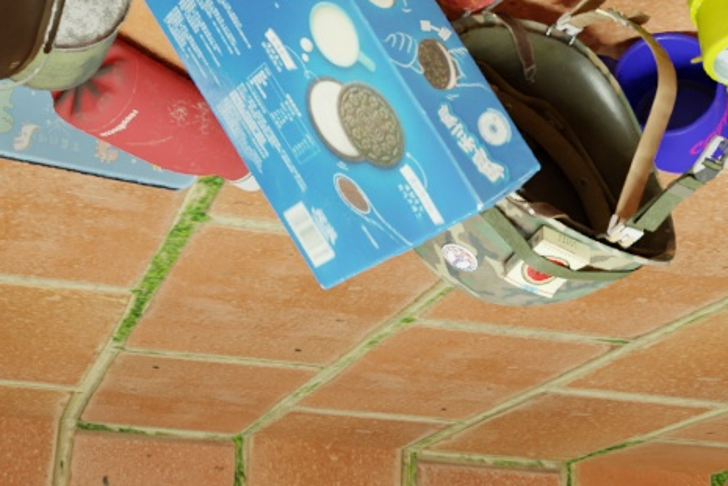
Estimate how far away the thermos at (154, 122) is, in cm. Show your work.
Edges: (60, 92), (255, 189)
Real size parallel to the image plane ≈ 17.4 cm
Apparent size = √((255 − 60)² + (189 − 92)²) = 218 px
Focal length ≈ 1440 px
Distance = focal length × real size / apparent size = 1440 × 17.4 / 218 = 114.9 cm
